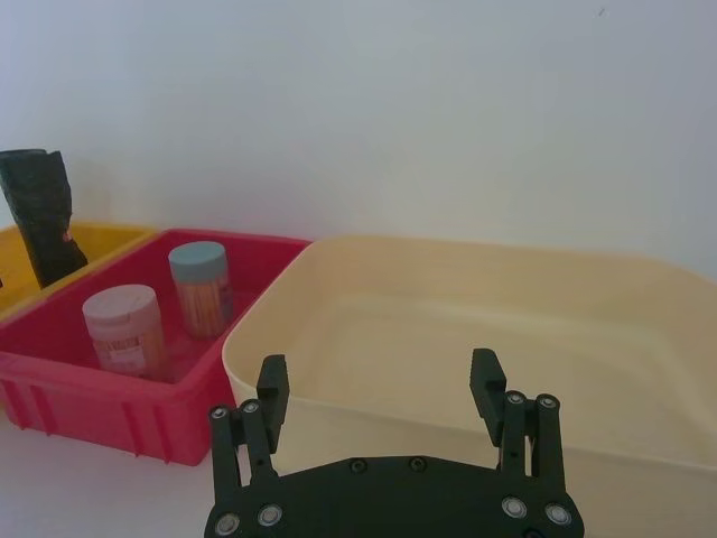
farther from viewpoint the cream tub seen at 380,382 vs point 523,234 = point 523,234
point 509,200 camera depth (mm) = 418
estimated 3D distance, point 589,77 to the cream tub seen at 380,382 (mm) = 302
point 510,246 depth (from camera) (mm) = 419
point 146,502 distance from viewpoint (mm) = 278
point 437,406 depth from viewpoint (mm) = 349
